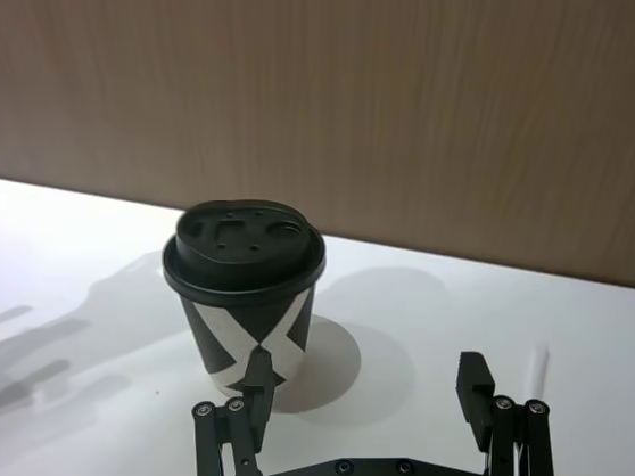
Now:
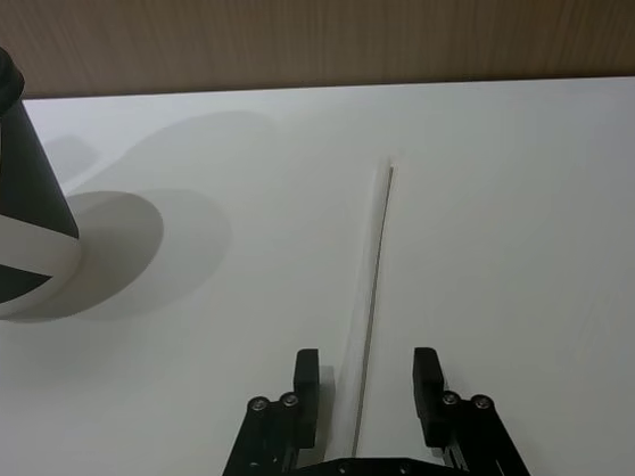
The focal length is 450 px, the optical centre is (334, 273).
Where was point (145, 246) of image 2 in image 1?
[348, 370]
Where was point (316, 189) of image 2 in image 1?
[483, 354]
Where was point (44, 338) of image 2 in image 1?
[275, 426]
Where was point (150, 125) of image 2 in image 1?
[354, 269]
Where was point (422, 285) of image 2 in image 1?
[570, 463]
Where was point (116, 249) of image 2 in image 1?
[327, 367]
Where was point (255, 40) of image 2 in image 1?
[446, 221]
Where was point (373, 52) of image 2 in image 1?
[538, 247]
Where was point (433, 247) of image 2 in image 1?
[580, 431]
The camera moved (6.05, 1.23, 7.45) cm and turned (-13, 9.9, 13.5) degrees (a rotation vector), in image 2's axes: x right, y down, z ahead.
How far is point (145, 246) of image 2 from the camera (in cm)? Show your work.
Same point in image 1: (348, 370)
Lens distortion: small
Corrected for the turn = (348, 370) rotated by (13, -9.9, -13.5) degrees = (281, 271)
Shift in x = 281 - 145 = 136 px
Pixels from centre = 281 - 334 = -53 px
Depth = (focal length * move right - pixels from centre * move ahead) / shift = (450 * 6.05 - (-53) * 7.45) / 136 = (2722.5 - (-394.85)) / 136 = 3117.35 / 136 = 22.9 cm
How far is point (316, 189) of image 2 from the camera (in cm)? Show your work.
Same point in image 1: (483, 354)
Lens distortion: small
Corrected for the turn = (483, 354) rotated by (13, -9.9, -13.5) degrees = (402, 224)
Shift in x = 402 - 316 = 86 px
Pixels from centre = 402 - 334 = 68 px
Depth = (focal length * move right - pixels from centre * move ahead) / shift = (450 * 6.05 - 68 * 7.45) / 86 = (2722.5 - 506.6) / 86 = 2215.9 / 86 = 25.8 cm
